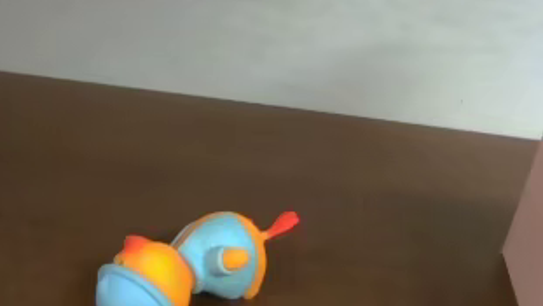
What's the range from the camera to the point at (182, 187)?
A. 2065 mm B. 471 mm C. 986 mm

B

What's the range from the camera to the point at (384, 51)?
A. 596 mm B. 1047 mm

A

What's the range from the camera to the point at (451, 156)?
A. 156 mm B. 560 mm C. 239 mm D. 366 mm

B

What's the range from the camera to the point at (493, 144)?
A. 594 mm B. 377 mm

A

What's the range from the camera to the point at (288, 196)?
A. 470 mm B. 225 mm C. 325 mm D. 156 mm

A

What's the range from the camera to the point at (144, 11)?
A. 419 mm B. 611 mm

B

